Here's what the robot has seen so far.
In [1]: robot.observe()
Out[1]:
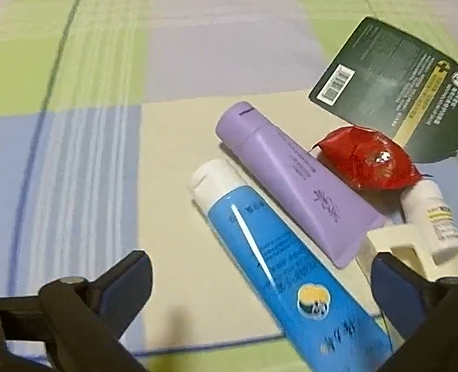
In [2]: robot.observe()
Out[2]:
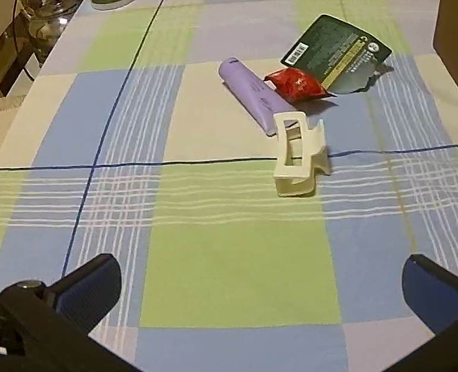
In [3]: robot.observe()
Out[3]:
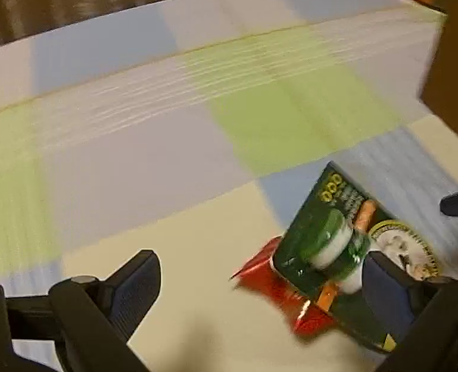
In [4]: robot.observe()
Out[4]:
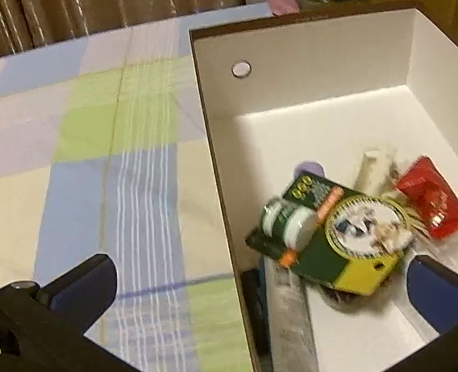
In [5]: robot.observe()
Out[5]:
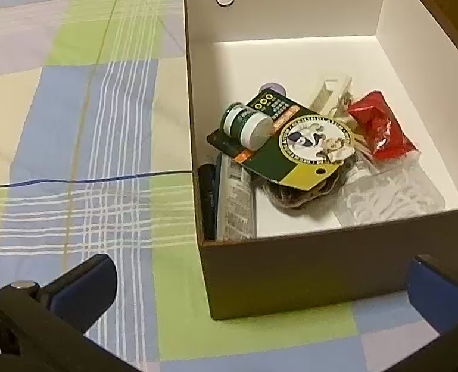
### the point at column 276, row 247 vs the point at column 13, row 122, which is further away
The point at column 13, row 122 is the farther one.

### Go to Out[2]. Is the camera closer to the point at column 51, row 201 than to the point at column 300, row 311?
No

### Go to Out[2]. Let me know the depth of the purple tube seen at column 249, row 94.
Looks like 47.1 centimetres.

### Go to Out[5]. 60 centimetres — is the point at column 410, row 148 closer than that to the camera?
Yes

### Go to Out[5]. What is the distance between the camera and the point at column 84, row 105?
Looks like 46.8 centimetres.

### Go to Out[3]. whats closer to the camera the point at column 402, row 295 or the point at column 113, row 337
The point at column 113, row 337 is closer.

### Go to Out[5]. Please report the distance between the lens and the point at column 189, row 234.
It's roughly 37.5 centimetres from the lens.

